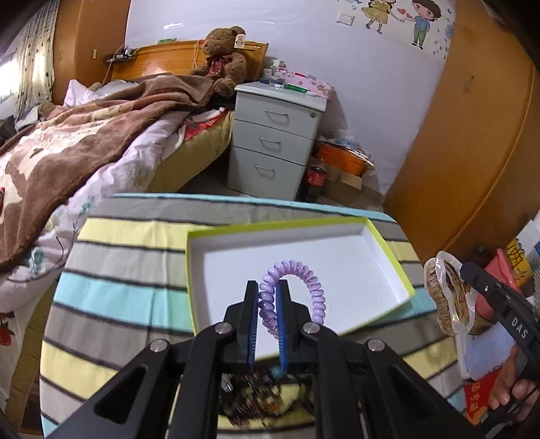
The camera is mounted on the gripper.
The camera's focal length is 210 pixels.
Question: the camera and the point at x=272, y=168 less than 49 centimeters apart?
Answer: no

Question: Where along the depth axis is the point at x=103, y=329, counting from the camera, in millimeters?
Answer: It's roughly 149 millimeters from the lens.

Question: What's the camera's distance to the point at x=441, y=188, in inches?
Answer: 26.7 inches or so.

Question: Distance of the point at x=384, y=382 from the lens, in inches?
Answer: The depth is 1.7 inches.

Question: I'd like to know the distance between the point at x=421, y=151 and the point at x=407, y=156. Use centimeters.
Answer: ~21.0 centimeters

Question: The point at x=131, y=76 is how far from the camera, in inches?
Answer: Somewhere near 46.8 inches.

